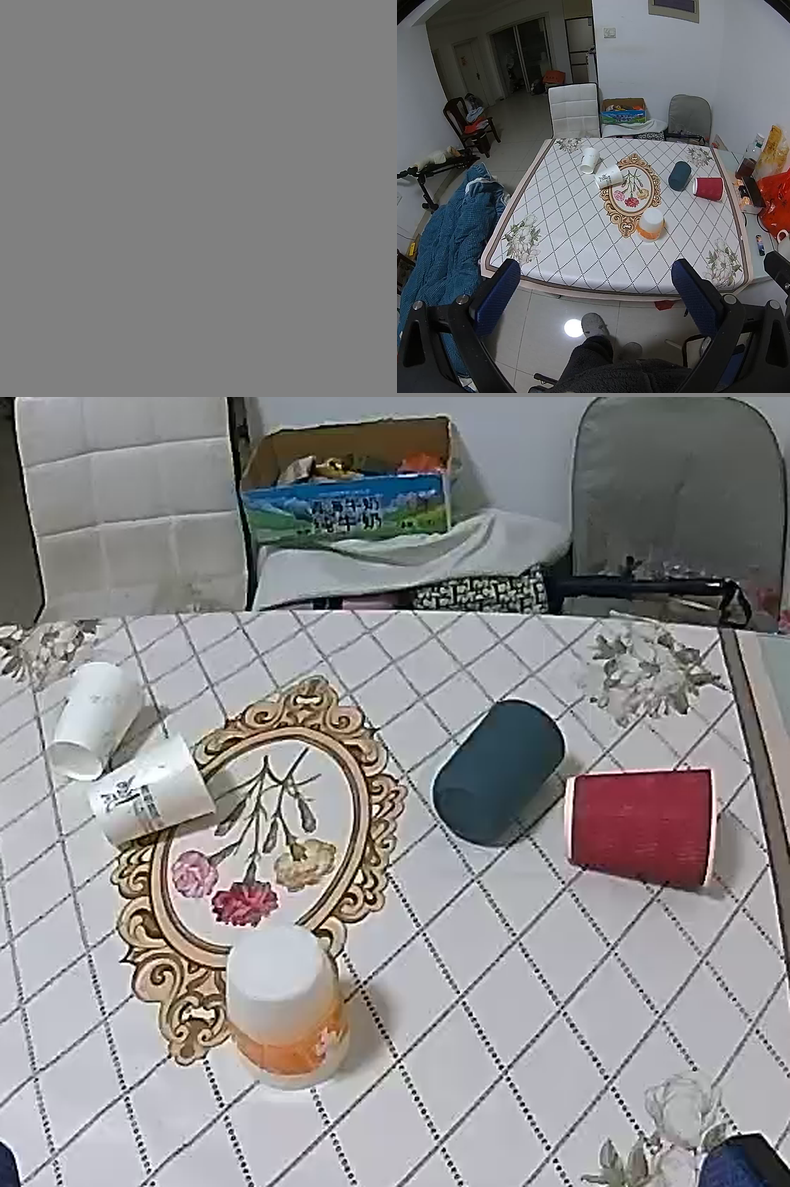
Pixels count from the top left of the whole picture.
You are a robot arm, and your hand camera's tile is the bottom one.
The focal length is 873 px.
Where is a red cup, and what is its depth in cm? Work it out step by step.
Pixel: (642, 821)
Edge pixels: (644, 771), (644, 884)
Size in pixels = 884 - 771 = 113 px
True size ~ 9.1 cm
Distance = focal length * true size / size in pixels = 873 * 9.1 / 113 = 70.3 cm
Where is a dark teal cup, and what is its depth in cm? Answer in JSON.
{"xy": [500, 768], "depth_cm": 71.3}
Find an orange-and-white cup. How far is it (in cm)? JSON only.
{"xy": [286, 1000], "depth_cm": 53.0}
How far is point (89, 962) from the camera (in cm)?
66.7
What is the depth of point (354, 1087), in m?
0.589
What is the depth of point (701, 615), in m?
1.324
